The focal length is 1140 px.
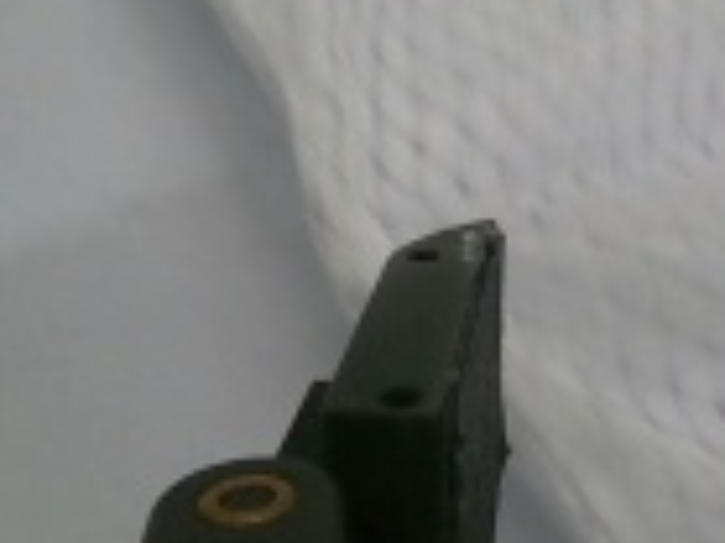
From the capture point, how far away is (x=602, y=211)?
0.521 ft

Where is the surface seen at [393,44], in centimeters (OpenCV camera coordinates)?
(0.5, -3.2, 16.2)

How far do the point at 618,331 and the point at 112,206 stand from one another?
0.218ft

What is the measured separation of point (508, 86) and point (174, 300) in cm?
5.6

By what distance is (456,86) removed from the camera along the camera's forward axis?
16.1 cm

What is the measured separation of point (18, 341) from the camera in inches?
5.43

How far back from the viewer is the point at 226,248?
14.8cm

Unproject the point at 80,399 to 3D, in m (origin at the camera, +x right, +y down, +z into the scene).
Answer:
(-0.031, 0.015, 0.137)

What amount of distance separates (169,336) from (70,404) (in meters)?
0.014

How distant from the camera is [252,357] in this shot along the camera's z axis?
14.3 cm

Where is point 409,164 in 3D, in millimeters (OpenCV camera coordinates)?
(7, -14, 152)

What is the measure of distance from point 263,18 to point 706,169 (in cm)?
6.7

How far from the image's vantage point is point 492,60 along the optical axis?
164 millimetres

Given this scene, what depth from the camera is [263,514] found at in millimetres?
70

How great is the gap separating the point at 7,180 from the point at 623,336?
3.11 inches

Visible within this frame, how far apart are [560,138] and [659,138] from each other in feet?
0.054

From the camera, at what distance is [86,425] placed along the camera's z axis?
0.446 feet

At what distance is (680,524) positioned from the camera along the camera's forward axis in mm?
140
